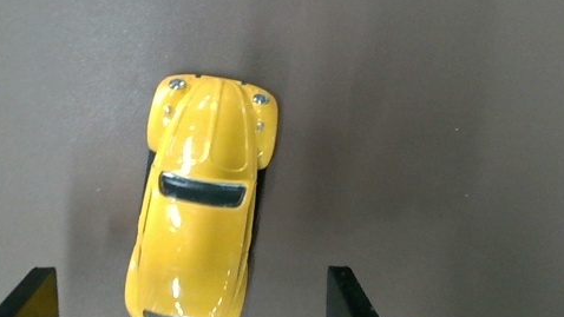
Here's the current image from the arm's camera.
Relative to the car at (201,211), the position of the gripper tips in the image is lower.
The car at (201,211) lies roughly 1 inch from the fingertips.
